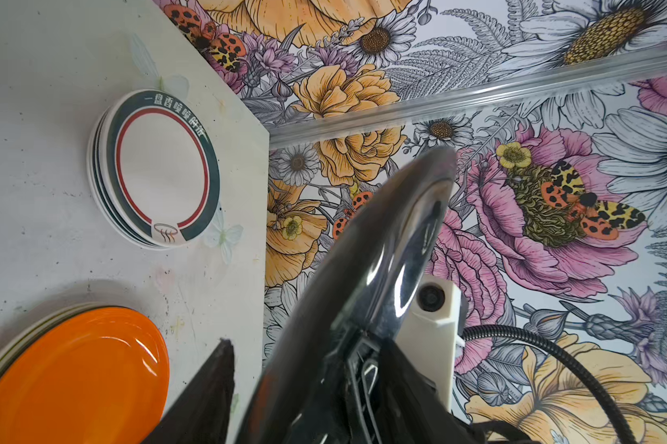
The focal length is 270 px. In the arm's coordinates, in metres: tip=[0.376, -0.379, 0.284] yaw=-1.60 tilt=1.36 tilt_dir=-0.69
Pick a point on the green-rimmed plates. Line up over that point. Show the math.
Green-rimmed plates: pixel (161, 169)
Where the gripper would land: left of the image
Error right in the image ~ 0.125 m
Error up in the image ~ 0.183 m
Image right, in the arm's axes = (cos(yaw), sin(yaw)) = (cos(-1.60), sin(-1.60)) = (-0.029, -1.000)
Image up, in the arm's axes = (-sin(yaw), cos(yaw)) = (1.000, -0.029)
Move = error right * image right + error up * image up = 0.125 * (-0.029, -1.000) + 0.183 * (1.000, -0.029) = (0.179, -0.130) m
New position = tip + move = (0.376, -0.379) + (0.179, -0.130) = (0.555, -0.509) m
Length of the move = sqrt(0.179**2 + (-0.130)**2) = 0.221 m
Already lined up (within 0.02 m)? 0.221 >= 0.02, so no
